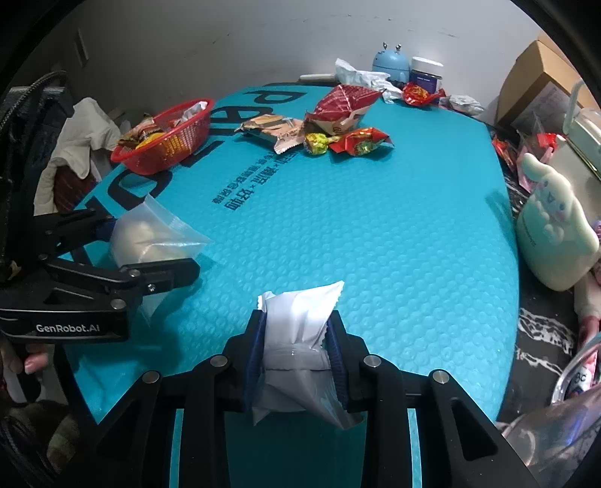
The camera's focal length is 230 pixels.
Question: Calculate the distance from the spot at <308, 72> to the spot at <129, 241>. Use centimetres. Tell me briefly.
Answer: Close to 62 centimetres.

Question: The spot at <325, 407> and the spot at <129, 241>: which of them is farther from the lens? Tell me briefly.
Answer: The spot at <129, 241>, I'd say.

Question: Looking at this photo, what's the depth of the white wrapped snack @ <301, 322>, in centimetres? Tell me briefly.
Answer: Roughly 10 centimetres from the viewpoint.

Question: From the camera, how far is the spot at <189, 83>, in centimetres? Answer in a sentence.
Answer: It's 67 centimetres away.

Question: Can you tell me whether the spot at <340, 215> or the spot at <170, 296> is closer to the camera? Tell me briefly.
Answer: Should be the spot at <170, 296>.

Question: how far is it the spot at <234, 83> to the white wrapped snack @ <301, 322>
Use centimetres. Tell me briefly.
Answer: Looks like 83 centimetres.

Question: How far into the scene is the spot at <308, 72>, counting from the camera, in centimetres? Answer in a sentence.
Answer: It's about 47 centimetres away.

